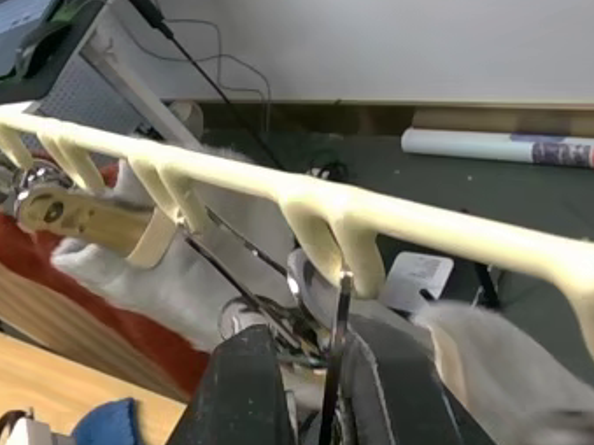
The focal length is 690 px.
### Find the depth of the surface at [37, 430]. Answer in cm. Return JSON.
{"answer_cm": 27.2}

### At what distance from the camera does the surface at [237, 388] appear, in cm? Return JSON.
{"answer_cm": 7.6}

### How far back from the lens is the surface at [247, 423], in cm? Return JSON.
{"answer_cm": 7.0}

